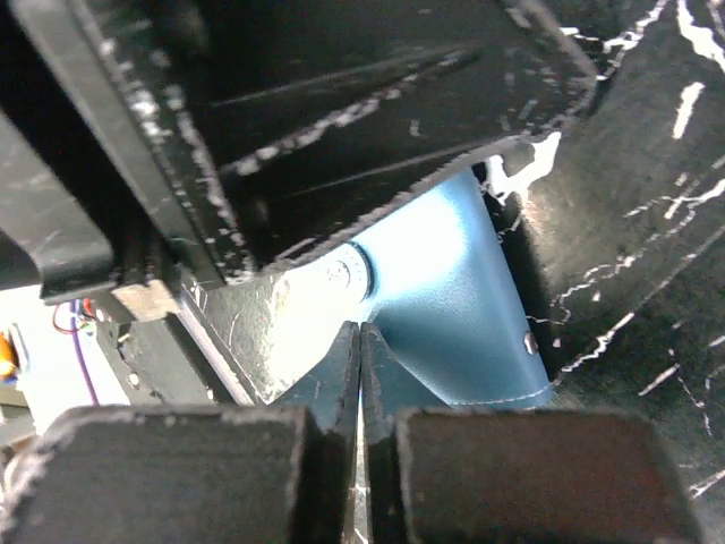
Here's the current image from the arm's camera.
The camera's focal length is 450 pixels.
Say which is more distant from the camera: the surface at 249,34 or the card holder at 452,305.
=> The card holder at 452,305
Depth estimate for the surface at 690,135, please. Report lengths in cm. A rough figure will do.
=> 9 centimetres
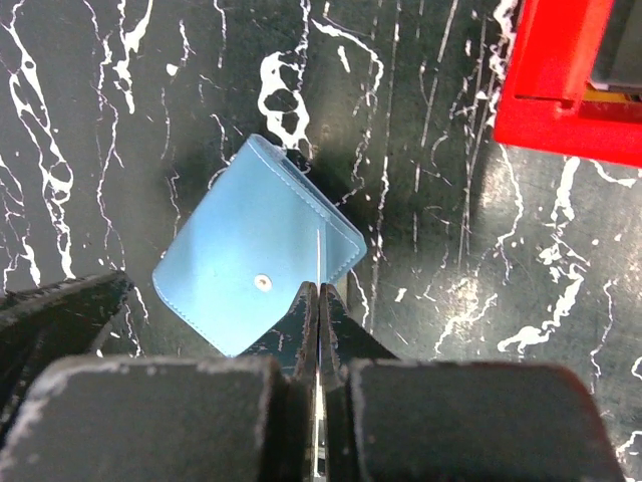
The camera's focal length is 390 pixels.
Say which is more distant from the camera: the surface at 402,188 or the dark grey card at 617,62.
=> The surface at 402,188
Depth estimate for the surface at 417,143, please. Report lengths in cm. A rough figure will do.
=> 17 centimetres
